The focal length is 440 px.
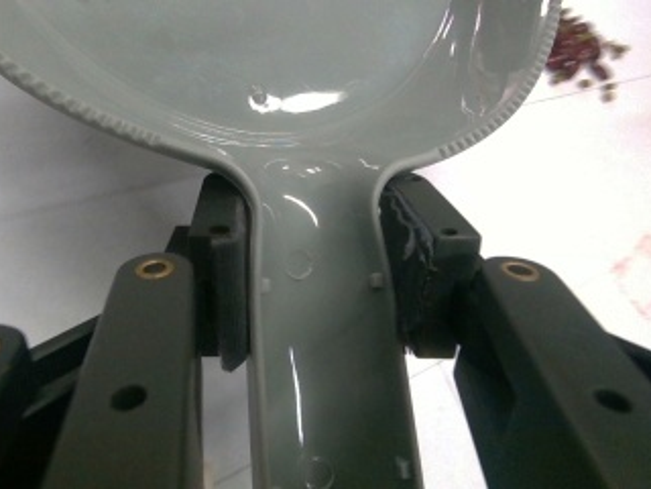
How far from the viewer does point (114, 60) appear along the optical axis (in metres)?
0.10

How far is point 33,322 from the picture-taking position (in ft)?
0.38

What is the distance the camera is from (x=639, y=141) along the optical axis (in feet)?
0.88

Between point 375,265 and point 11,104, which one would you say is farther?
point 11,104

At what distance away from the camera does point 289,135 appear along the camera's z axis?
12.0cm

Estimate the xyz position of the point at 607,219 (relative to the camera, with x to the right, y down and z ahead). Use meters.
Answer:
(0.139, -0.013, 0.232)

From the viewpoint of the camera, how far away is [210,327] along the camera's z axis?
8.4cm

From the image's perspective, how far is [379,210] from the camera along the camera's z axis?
104mm

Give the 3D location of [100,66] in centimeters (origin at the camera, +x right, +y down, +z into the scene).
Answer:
(-5.5, -4.4, 10.3)

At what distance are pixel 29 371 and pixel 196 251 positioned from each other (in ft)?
0.11

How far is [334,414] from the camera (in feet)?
0.28

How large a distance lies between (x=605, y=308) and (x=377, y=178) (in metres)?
0.16

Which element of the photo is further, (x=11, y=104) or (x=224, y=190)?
(x=11, y=104)

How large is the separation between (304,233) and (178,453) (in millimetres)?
59

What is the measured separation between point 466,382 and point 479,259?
23 millimetres

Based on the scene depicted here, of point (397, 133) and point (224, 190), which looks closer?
point (224, 190)

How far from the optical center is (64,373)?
0.07 metres

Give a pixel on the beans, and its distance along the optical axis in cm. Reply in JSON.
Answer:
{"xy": [582, 56], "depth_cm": 27.7}
